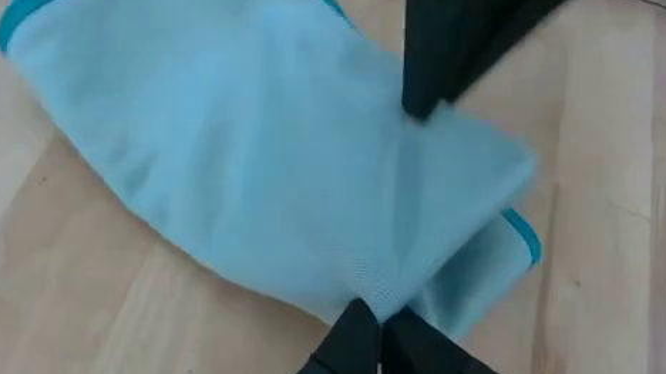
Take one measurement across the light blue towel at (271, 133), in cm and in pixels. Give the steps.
Real span ~ 9.6 cm
Opposite edges: (181, 248), (354, 29)
Span in pixels = sqrt((354 - 181)**2 + (248 - 29)**2) = 279 px
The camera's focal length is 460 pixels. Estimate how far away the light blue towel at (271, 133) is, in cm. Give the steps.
Distance from the camera = focal length * real span / span in pixels = 460 * 9.6 / 279 = 15.8 cm
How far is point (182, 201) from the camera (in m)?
0.154
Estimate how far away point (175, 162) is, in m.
0.157
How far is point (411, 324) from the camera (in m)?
0.090
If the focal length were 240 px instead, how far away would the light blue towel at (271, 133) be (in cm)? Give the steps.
Distance from the camera = focal length * real span / span in pixels = 240 * 9.6 / 279 = 8.3 cm
